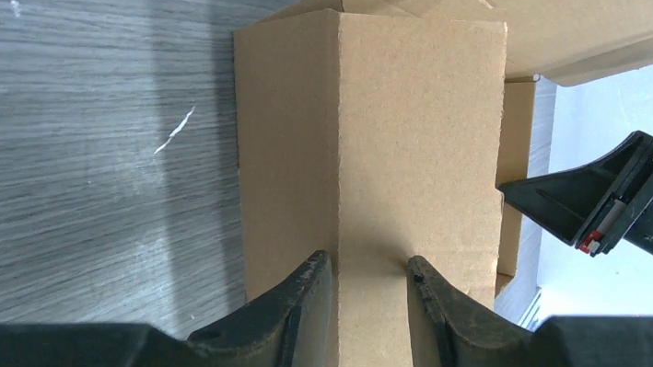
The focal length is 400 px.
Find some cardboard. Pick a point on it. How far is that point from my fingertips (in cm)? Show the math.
Where the fingertips would meet: at (367, 261), depth ≈ 14.9 cm
Cardboard: at (369, 91), depth ≈ 12.9 cm
Forward = object depth - fingertip depth = 12.9 - 14.9 = -2.0 cm
Right of the fingertips ≈ 0.1 cm
Down from the fingertips ≈ -5.7 cm
Straight-line distance = √(forward² + right² + down²) = √((-2.0)² + 0.1² + (-5.7)²) = 6.0 cm
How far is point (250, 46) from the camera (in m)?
0.160
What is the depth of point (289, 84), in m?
0.143
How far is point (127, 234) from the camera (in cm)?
14.7
